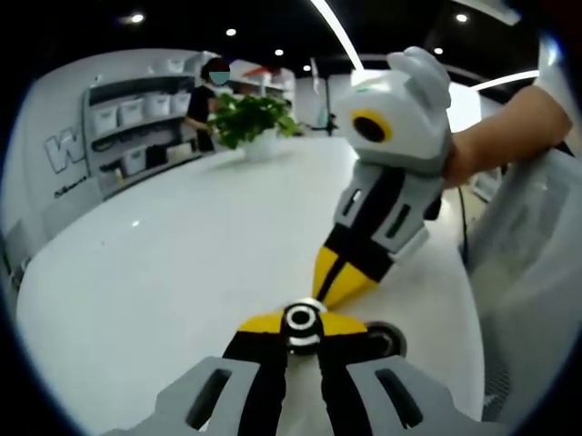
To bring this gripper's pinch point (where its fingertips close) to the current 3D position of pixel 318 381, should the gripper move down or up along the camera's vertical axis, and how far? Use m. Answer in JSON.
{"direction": "down", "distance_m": 0.044}

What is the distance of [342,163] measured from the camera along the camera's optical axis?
611 mm

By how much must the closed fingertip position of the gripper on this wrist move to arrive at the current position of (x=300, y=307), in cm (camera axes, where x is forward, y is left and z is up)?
(1.3, 0.1, -0.2)

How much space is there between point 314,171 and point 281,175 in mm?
96

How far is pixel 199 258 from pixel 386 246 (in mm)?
206

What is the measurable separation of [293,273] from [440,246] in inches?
7.58

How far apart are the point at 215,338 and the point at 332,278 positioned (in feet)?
0.345

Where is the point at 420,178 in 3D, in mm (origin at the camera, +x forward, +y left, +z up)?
(116, -88, 32)

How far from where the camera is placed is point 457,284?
143mm

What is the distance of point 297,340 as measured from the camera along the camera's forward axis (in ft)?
0.360

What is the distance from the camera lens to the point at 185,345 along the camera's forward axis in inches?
4.42

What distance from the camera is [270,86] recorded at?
9.837 feet

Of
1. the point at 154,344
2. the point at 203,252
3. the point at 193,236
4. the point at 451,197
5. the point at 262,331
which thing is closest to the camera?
the point at 262,331

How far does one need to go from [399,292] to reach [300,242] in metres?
0.129

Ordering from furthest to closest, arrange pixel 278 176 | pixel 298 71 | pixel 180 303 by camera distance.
1. pixel 298 71
2. pixel 278 176
3. pixel 180 303

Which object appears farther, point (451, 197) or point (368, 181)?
point (451, 197)

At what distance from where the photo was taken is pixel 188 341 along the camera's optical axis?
117 millimetres

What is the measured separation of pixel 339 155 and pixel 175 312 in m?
0.766

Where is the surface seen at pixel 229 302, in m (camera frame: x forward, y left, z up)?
(0.157, 0.061, -0.072)

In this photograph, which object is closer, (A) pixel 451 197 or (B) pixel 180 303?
(B) pixel 180 303

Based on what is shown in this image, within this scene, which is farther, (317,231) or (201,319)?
(317,231)

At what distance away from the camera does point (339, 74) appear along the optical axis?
399.9 cm

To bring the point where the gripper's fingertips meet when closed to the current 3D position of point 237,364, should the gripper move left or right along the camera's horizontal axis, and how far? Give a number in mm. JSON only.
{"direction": "left", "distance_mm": 25}

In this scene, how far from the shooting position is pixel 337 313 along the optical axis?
0.469ft

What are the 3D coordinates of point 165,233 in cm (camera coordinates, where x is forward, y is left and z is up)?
(27.2, 22.1, -1.8)

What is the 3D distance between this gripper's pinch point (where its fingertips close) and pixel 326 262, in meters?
0.047

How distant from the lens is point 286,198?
14.25 inches
